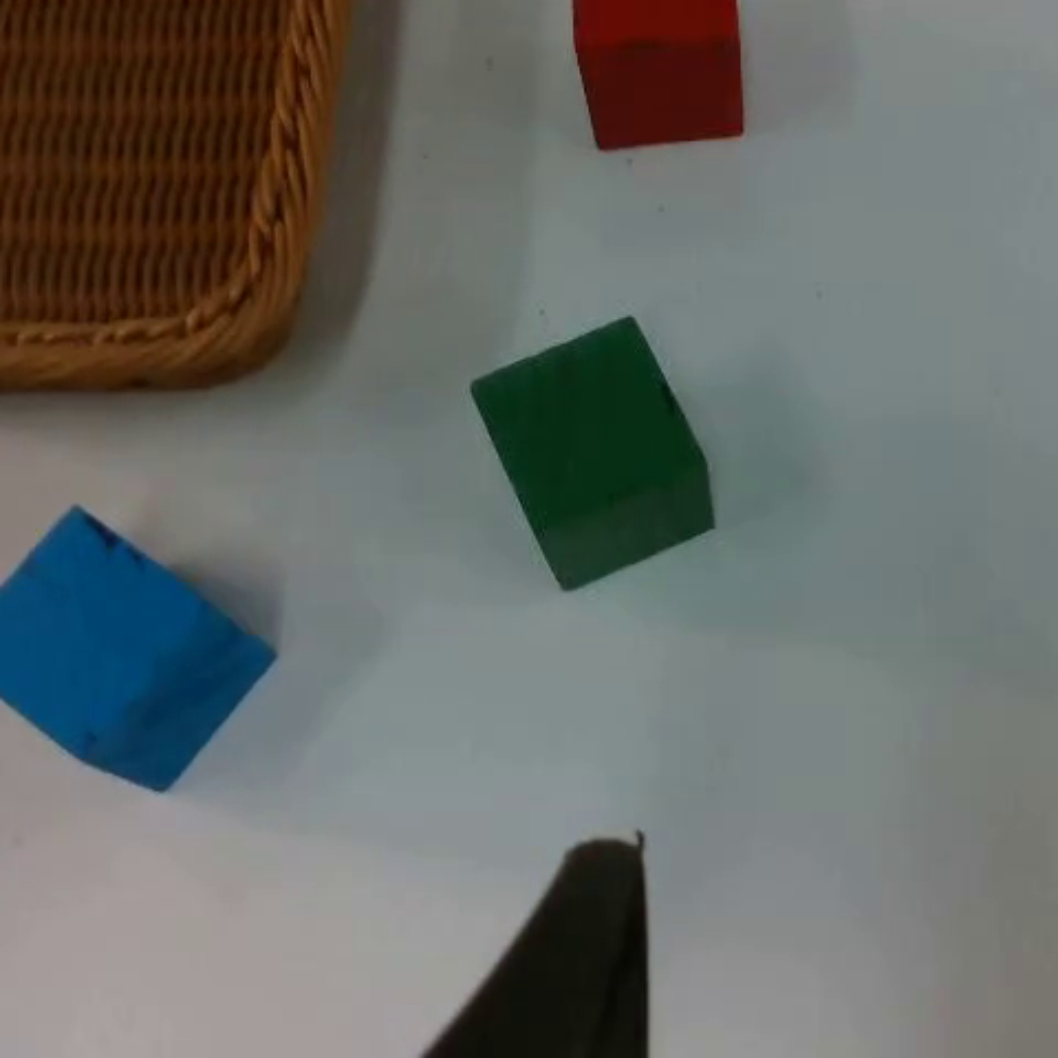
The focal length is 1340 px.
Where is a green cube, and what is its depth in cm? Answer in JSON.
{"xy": [591, 452], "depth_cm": 35.0}
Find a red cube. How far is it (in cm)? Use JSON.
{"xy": [657, 67], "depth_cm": 40.5}
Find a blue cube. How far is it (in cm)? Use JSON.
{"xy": [117, 644], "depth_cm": 34.0}
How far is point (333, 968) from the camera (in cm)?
35.8
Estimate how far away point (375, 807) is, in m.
0.37
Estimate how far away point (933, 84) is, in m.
0.44
